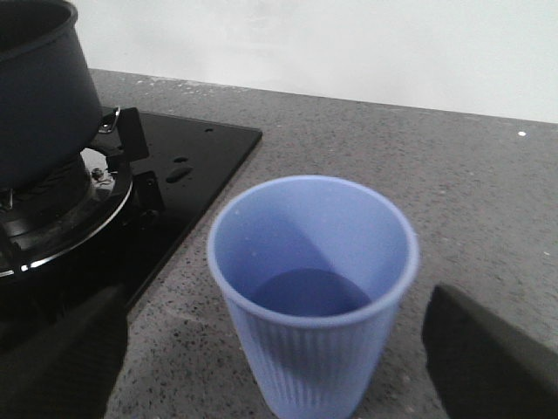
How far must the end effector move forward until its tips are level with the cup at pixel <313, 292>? 3.7 in
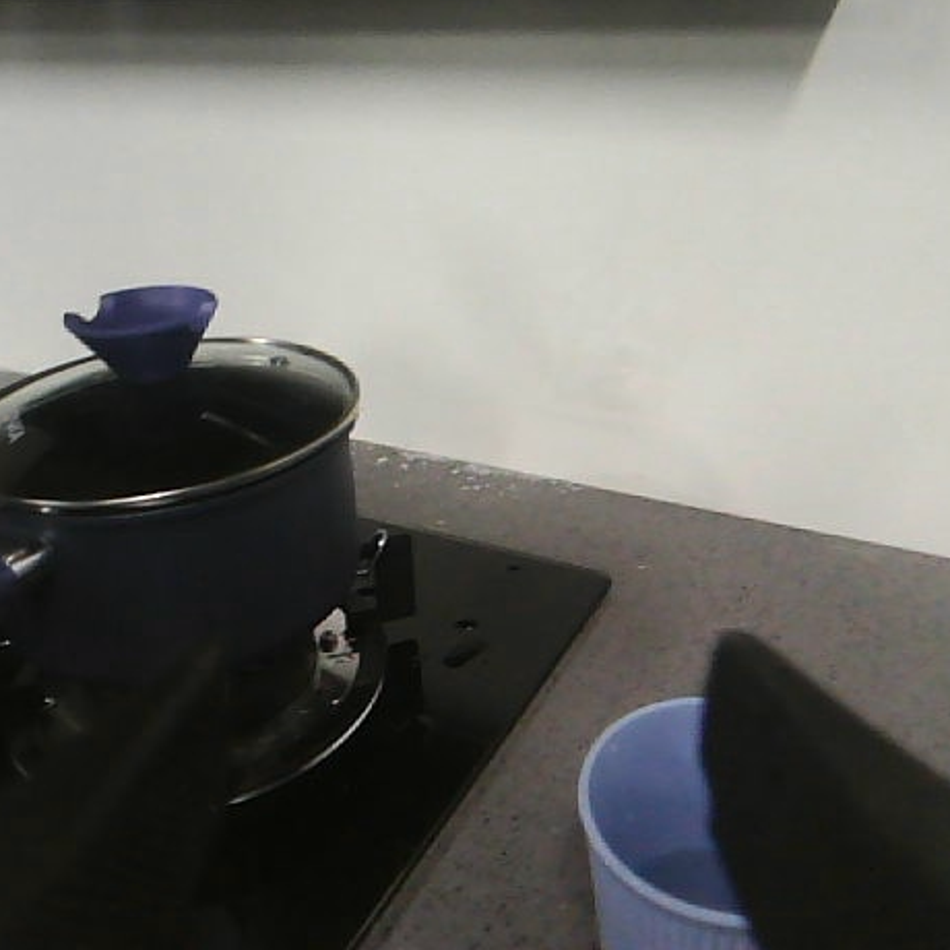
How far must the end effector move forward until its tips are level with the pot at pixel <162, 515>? 9.2 in
